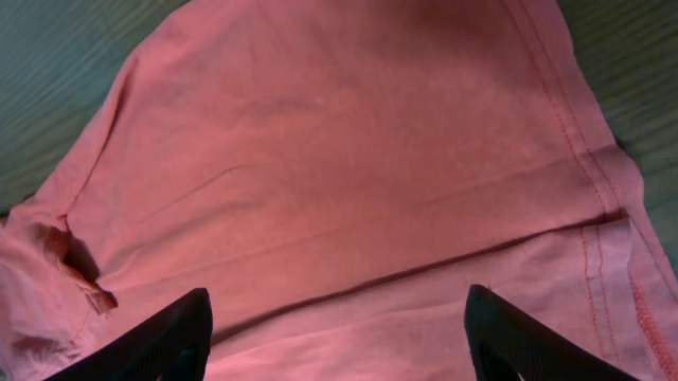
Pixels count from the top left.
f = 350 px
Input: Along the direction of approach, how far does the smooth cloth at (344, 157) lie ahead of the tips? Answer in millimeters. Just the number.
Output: 135
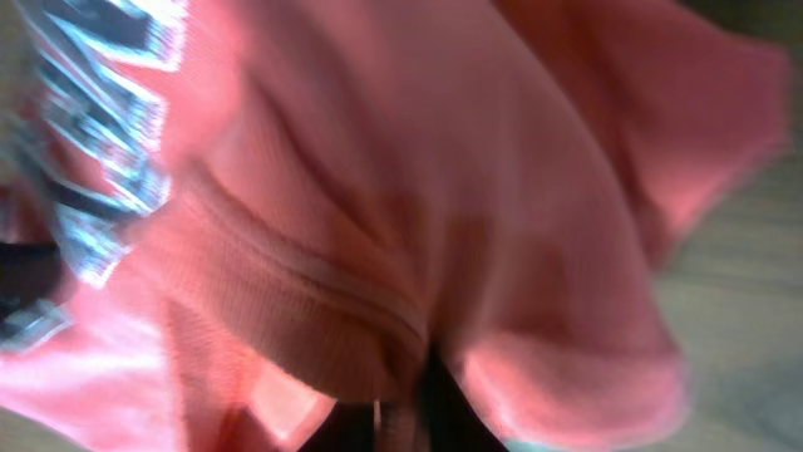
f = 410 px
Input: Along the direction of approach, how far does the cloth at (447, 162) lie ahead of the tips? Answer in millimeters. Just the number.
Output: 42
